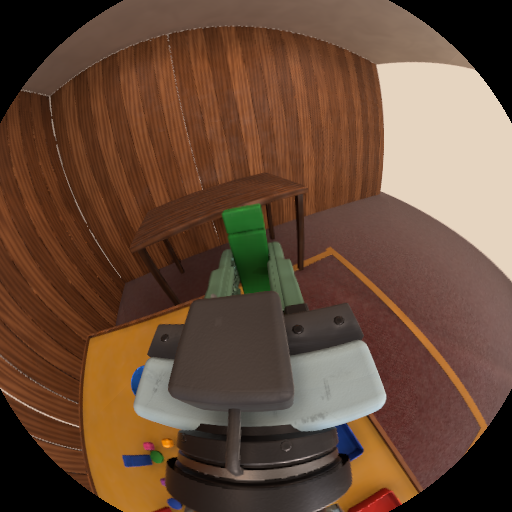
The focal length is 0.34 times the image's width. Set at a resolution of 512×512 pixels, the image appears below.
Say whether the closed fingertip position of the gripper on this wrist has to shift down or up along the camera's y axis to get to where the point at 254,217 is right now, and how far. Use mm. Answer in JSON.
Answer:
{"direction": "up", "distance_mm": 31}

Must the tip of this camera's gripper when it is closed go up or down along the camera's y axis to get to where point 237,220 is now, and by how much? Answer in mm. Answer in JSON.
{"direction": "up", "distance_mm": 29}

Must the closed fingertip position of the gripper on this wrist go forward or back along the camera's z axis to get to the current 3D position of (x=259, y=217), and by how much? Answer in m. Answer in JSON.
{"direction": "back", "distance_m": 0.033}

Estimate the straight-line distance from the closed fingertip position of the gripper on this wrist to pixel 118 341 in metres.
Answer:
0.611

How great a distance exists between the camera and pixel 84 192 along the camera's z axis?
1.085 m

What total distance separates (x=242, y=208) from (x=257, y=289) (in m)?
0.076

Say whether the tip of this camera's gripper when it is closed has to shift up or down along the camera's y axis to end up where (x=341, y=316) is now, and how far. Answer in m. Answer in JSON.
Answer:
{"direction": "down", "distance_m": 0.023}

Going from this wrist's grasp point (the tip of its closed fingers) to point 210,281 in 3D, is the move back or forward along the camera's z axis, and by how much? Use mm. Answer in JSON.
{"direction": "back", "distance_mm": 42}

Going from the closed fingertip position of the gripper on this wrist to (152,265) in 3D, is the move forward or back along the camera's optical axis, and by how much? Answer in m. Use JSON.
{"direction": "forward", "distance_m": 0.824}

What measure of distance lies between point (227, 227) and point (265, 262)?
0.043 m

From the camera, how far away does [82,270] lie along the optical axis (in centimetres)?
106.1

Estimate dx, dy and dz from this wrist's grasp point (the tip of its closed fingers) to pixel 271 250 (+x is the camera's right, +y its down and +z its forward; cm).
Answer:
(1.5, -0.7, -2.0)

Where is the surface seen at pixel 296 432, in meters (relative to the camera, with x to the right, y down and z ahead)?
(0.012, 0.051, 0.031)

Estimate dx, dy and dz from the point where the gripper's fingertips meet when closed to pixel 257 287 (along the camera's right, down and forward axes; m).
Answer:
(0.004, 0.027, 0.001)

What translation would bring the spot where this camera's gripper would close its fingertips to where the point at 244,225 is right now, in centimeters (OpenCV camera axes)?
(-0.6, -2.5, -3.0)

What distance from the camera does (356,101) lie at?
1506 mm

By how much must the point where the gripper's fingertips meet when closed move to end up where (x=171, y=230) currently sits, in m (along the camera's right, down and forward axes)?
(-0.473, -0.146, 0.734)

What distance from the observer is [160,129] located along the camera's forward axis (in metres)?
1.144

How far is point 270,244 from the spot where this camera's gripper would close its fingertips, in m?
0.023

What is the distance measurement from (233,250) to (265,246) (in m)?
0.026
